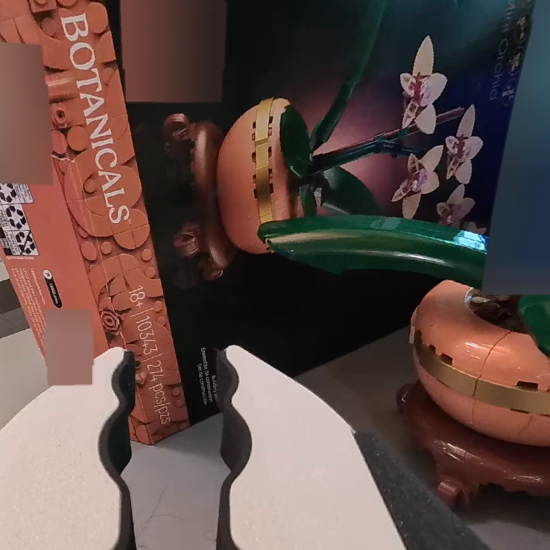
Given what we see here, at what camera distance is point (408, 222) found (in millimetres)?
186

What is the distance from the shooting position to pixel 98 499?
0.227 ft

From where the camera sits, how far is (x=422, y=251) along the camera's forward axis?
0.171 metres

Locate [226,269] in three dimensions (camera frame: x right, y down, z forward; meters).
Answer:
(-0.025, 0.000, 0.226)

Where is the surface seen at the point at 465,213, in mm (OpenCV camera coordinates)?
(103, -27, 318)

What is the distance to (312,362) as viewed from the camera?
284 millimetres

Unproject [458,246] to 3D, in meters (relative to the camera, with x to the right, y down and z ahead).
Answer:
(0.055, -0.005, 0.172)

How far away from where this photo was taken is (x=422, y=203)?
29.1 cm

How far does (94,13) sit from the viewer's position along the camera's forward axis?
16.8 cm

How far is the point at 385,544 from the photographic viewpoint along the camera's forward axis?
69 millimetres

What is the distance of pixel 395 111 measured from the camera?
0.259 m

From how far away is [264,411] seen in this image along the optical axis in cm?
9.8
